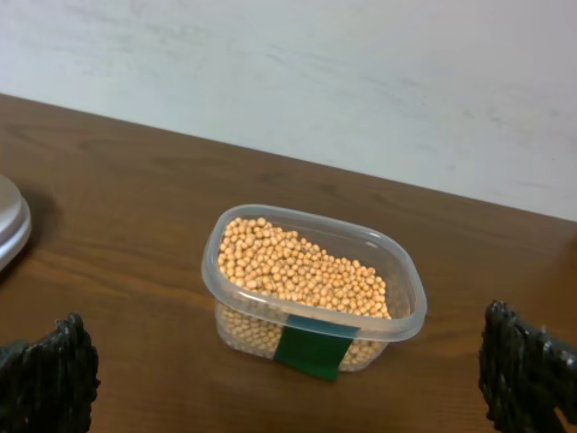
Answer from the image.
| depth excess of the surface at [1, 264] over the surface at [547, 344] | 0.210m |
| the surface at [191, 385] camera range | 0.257m |
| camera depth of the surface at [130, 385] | 0.247m |
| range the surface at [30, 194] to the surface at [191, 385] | 0.272m |
